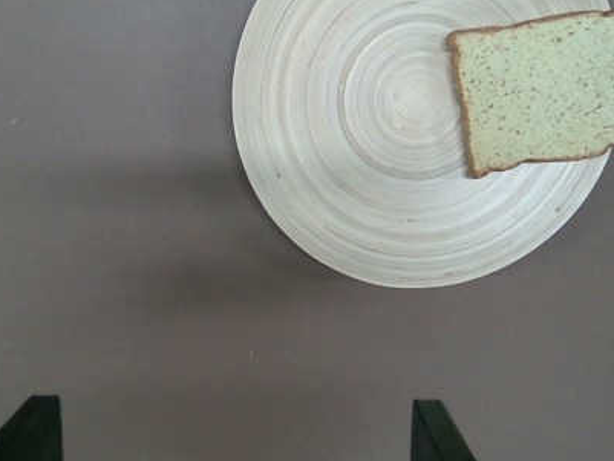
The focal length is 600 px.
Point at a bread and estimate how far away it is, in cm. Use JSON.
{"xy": [556, 88], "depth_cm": 44.3}
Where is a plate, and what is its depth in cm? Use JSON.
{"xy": [345, 109], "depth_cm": 47.5}
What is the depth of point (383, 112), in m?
0.479
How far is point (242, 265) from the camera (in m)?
0.509
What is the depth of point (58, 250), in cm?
49.7
